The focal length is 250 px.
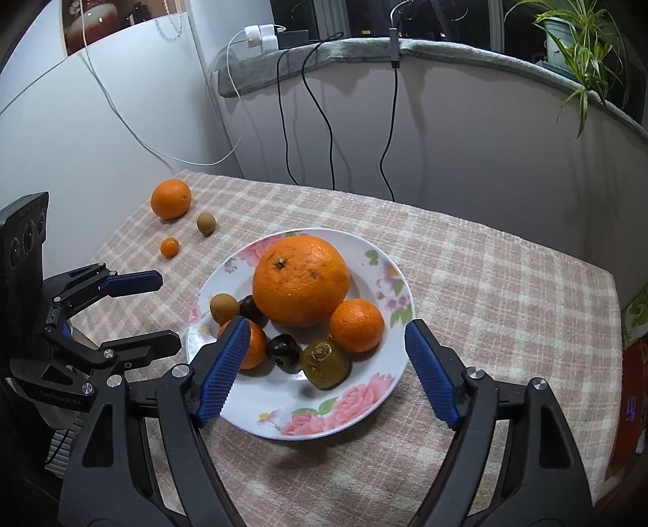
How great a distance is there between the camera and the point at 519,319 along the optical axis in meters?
0.170

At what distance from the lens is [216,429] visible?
0.146 metres

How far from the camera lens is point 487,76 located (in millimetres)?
234

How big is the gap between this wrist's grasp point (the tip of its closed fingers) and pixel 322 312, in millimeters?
38

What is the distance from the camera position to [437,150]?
1.229ft

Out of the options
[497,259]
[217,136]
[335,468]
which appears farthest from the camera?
[217,136]

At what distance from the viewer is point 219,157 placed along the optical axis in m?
0.589

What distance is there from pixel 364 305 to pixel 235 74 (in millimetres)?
543

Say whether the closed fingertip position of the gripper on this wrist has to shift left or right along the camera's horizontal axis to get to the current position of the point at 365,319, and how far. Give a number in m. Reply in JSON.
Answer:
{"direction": "right", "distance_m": 0.024}

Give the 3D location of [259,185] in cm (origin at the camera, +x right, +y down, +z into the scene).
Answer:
(-10.2, -10.8, 36.5)

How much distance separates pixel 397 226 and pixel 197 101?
0.553 meters

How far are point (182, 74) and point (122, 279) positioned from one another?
0.520 metres

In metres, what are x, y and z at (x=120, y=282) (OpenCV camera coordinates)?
(-0.172, 0.022, 0.156)

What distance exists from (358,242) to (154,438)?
263 mm

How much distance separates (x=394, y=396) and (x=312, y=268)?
109mm

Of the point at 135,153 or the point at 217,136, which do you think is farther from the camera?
the point at 217,136

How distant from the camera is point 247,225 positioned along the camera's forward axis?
1.004 ft

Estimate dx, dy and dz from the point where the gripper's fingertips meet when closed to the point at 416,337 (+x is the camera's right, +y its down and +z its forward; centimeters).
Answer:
(3.9, -0.1, -2.9)

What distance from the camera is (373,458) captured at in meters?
0.124

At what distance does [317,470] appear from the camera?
0.403 feet

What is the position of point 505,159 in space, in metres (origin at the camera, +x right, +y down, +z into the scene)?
(0.299, -0.160, 0.314)

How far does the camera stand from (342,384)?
0.154 meters

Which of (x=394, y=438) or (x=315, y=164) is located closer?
(x=394, y=438)

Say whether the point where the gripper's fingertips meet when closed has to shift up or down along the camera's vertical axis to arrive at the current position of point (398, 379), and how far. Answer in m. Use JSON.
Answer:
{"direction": "down", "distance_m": 0.037}

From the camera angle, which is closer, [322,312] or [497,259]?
[322,312]

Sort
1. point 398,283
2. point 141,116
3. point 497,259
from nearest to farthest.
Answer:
point 398,283
point 497,259
point 141,116

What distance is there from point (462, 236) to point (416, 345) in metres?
0.190
